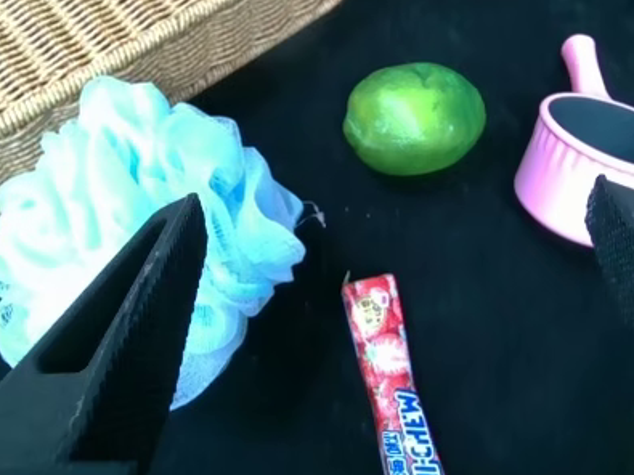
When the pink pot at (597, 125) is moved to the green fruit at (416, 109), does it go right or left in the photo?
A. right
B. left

B

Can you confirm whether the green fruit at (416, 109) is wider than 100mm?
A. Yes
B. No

B

